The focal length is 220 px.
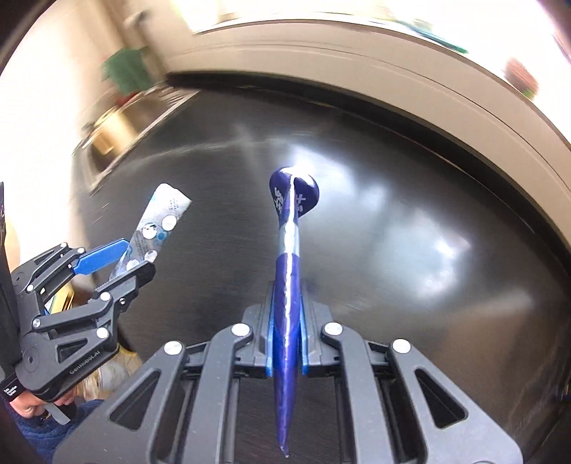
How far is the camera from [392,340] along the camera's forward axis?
18.7cm

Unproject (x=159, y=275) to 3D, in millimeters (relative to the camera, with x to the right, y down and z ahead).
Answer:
(-174, 57, 258)

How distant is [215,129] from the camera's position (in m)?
0.38

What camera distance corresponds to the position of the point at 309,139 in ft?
1.05

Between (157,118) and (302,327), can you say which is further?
(157,118)

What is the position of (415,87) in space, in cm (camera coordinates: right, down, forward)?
(18.4, -21.1, 22.2)

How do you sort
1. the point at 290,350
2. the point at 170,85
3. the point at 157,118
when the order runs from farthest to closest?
the point at 170,85
the point at 157,118
the point at 290,350

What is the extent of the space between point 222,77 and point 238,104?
6.18 inches

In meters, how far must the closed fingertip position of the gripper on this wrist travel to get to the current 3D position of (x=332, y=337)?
0.06

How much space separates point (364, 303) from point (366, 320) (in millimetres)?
19

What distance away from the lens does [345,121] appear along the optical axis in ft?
1.08

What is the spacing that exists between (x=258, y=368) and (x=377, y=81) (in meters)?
0.38

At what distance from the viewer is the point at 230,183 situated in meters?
0.30

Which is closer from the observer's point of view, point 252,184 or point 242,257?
point 242,257

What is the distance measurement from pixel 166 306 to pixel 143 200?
0.663 ft

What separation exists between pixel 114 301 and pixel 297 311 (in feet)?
0.39

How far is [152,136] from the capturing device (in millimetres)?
423

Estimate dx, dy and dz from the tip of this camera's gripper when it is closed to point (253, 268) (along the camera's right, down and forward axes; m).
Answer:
(-0.039, 0.003, 0.115)

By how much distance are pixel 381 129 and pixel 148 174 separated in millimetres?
436

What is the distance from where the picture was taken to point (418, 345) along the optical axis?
17.8 centimetres

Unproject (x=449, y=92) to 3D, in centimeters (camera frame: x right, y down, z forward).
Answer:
(22.1, -19.3, 18.6)

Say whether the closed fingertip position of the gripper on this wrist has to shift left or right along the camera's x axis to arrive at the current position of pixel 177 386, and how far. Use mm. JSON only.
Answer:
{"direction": "left", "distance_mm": 34}

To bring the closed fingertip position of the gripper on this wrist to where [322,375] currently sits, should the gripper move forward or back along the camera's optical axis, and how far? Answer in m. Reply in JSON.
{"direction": "back", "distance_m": 0.064}

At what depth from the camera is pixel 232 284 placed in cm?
23.9

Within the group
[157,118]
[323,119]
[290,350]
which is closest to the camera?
[290,350]

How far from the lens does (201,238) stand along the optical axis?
0.890 feet

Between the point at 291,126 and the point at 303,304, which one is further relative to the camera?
the point at 291,126
